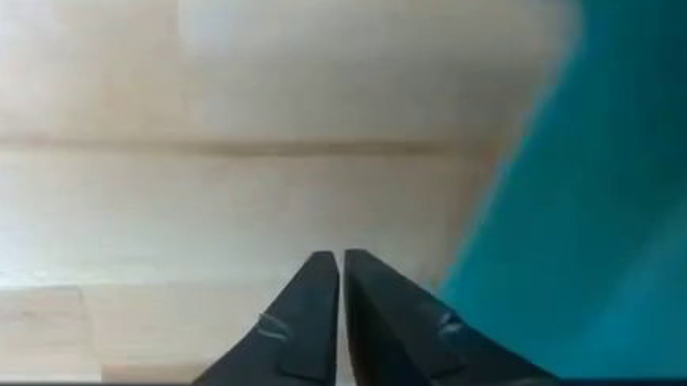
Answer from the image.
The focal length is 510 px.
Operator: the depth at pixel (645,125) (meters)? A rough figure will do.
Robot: 0.13 m
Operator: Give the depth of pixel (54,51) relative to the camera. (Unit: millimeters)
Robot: 109 mm
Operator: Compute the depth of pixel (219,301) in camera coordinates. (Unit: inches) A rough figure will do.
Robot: 6 in
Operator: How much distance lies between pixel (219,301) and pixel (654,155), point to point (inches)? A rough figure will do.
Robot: 5 in
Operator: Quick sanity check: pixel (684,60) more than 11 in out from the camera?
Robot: no
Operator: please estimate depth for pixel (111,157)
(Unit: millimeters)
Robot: 122 mm
